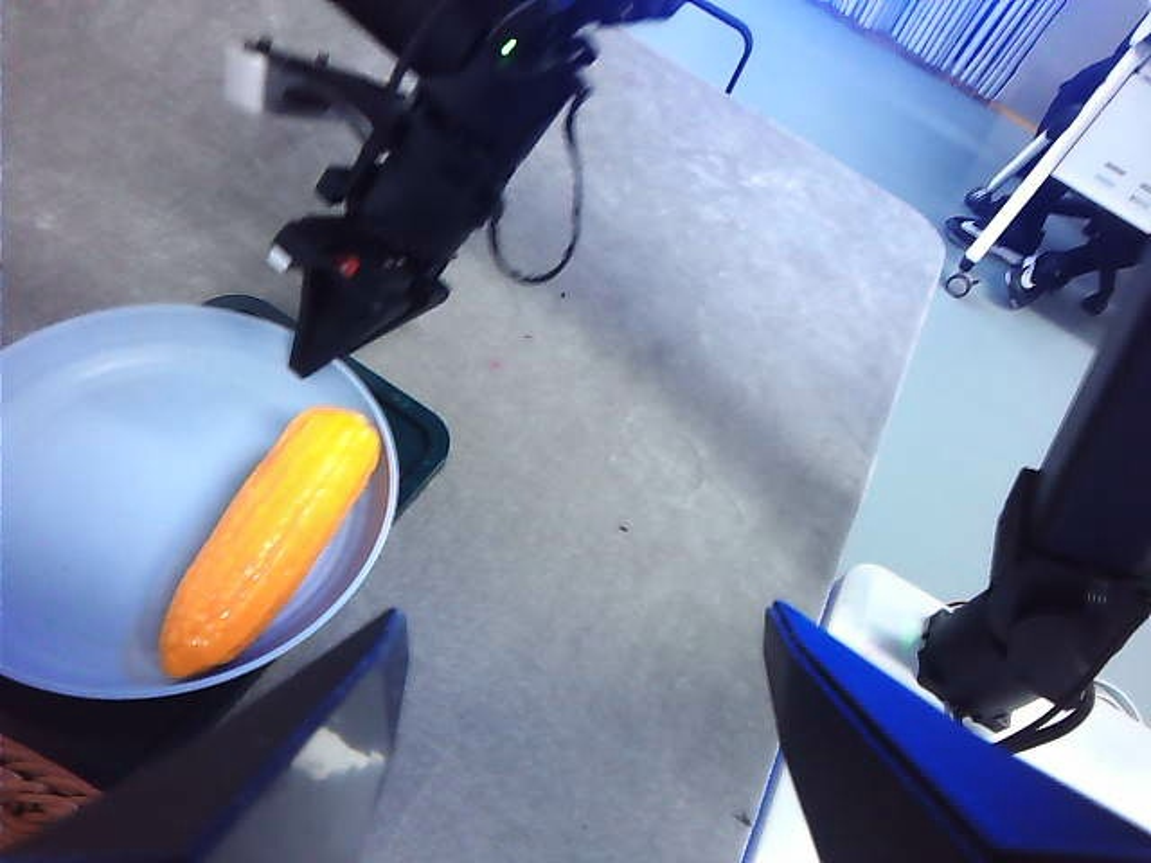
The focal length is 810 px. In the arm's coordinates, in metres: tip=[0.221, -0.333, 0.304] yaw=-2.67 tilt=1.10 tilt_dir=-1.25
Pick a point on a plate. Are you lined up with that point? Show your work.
Plate: pixel (107, 434)
Spot straight below the gripper: below the picture
Error right in the picture ≈ -0.182 m
Error up in the picture ≈ 0.216 m
Picture right, in the arm's axes = (cos(yaw), sin(yaw)) = (cos(-2.67), sin(-2.67)) = (-0.891, -0.454)
Picture up, in the arm's axes = (-sin(yaw), cos(yaw)) = (0.454, -0.891)
Move = error right · picture right + error up · picture up = -0.182 · (-0.891, -0.454) + 0.216 · (0.454, -0.891) = (0.260, -0.110) m
Goal = tip + move = (0.221, -0.333) + (0.260, -0.110) = (0.481, -0.443) m
Distance to move = √(0.260² + (-0.110)²) = 0.282 m
Lined up (within 0.02 m)? 0.282 ≥ 0.02, so no
